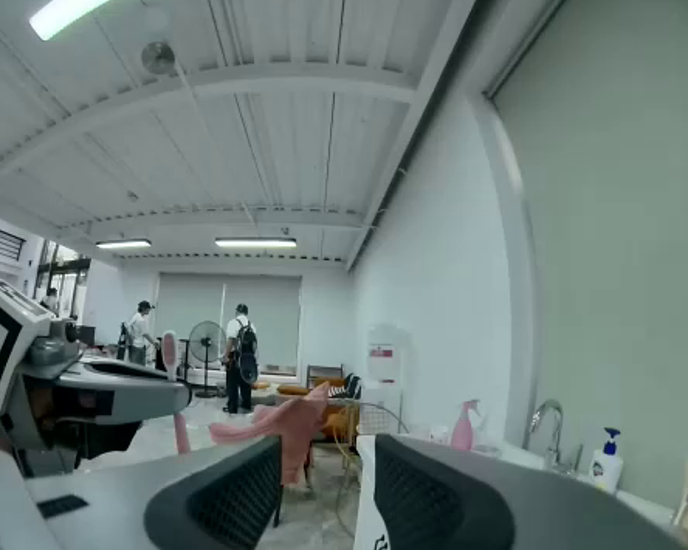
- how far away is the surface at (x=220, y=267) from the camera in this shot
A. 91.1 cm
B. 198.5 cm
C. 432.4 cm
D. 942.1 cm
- C
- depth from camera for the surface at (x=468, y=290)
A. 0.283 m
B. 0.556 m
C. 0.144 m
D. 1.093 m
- D
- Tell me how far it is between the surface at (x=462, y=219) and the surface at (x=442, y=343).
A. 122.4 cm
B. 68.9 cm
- B
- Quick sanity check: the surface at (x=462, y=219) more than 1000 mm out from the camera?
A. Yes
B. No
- A
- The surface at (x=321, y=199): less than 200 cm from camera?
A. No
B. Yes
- A
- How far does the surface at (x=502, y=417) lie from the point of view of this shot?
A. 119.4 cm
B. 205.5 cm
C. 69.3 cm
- C
